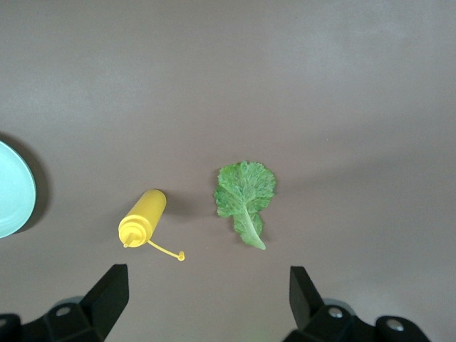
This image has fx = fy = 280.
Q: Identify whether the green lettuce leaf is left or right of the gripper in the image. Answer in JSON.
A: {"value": "right"}
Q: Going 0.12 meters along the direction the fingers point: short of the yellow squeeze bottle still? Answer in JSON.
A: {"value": true}
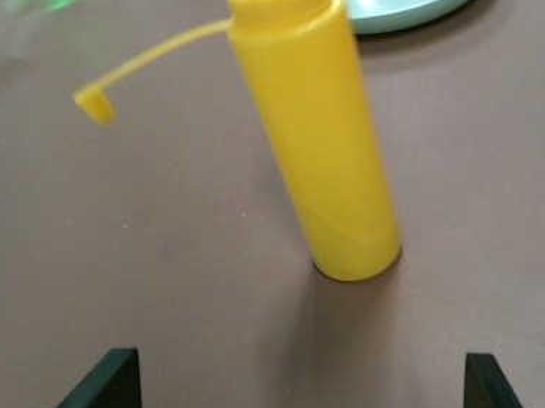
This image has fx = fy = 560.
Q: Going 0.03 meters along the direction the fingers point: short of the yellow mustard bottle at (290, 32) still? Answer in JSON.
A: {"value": true}
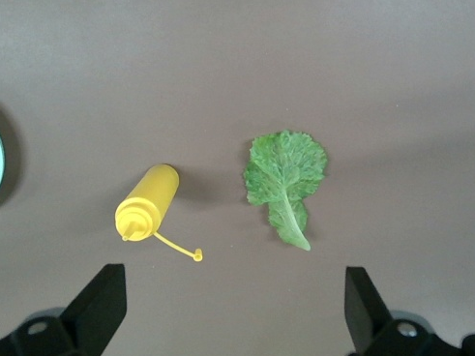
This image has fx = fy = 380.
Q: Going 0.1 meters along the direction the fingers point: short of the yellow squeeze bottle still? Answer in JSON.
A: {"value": true}
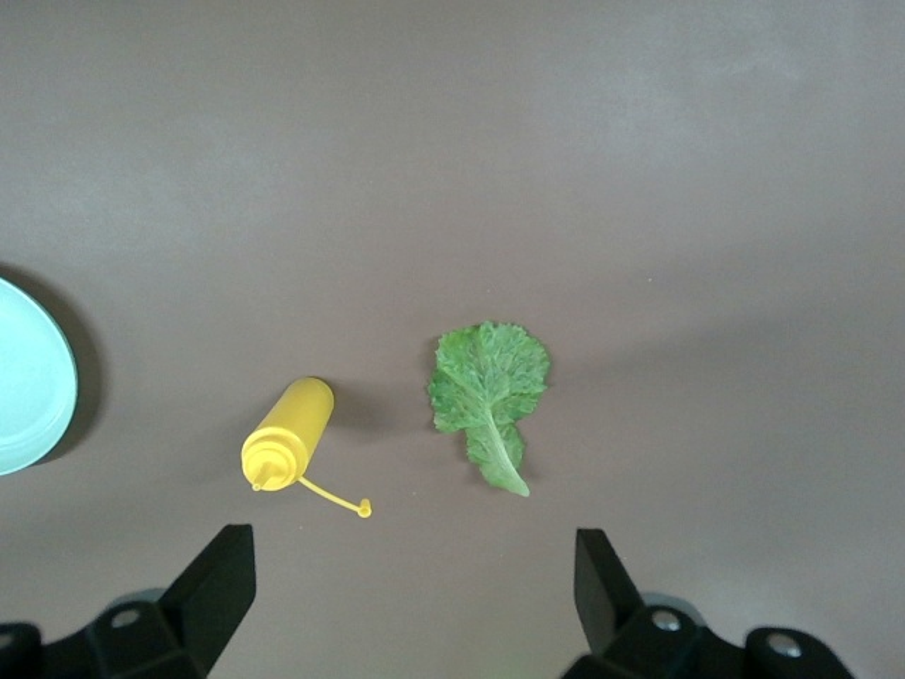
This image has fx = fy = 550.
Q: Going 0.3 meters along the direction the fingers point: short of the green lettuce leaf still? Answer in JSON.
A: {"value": true}
